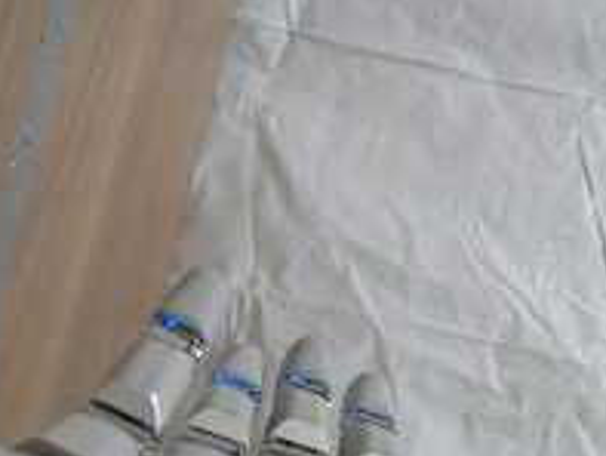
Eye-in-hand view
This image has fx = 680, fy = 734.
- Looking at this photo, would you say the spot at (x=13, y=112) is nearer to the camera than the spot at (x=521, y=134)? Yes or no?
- yes
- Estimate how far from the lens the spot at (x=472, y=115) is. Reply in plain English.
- It's roughly 557 mm from the lens.
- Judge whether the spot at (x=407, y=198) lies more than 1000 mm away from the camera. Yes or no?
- no
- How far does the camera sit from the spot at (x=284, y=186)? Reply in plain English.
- About 539 mm from the camera.
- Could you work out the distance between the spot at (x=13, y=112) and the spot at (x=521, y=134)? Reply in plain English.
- 401 mm or so.
